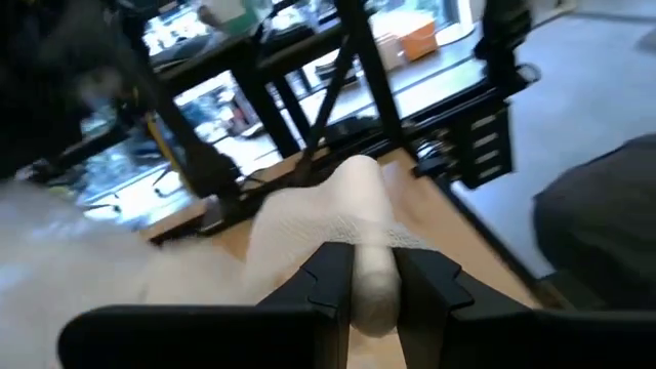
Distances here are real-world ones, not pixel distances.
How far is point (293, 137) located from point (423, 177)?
56.1 cm

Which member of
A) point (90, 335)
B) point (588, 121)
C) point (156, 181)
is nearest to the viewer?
point (90, 335)

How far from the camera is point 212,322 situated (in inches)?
1.38

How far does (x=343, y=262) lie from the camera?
0.254 ft

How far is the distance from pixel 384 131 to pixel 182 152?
0.380m

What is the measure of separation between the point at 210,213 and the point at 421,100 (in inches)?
76.99

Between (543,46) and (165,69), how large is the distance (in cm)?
243.5

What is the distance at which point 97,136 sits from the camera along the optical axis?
171.6cm

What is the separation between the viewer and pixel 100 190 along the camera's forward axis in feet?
10.158

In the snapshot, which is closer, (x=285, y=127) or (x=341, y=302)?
(x=341, y=302)

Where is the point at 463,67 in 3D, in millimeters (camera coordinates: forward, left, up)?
(2499, -1006, 915)

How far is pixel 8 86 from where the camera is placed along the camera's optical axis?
0.185 meters

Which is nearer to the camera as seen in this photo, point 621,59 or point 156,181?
point 621,59

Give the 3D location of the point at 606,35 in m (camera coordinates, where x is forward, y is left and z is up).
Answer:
(2.038, -1.709, 0.948)

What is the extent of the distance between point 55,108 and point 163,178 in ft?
10.266

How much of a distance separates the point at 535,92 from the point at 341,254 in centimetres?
220.7

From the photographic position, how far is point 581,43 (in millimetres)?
2077

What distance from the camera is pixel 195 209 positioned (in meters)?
0.802

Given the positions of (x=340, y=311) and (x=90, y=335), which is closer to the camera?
(x=90, y=335)

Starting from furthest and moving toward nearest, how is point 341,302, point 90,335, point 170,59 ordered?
1. point 170,59
2. point 341,302
3. point 90,335

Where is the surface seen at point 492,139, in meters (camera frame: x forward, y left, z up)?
(0.689, -0.337, 0.100)

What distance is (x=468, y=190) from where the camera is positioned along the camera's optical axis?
2.450ft

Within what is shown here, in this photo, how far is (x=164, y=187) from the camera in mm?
2957
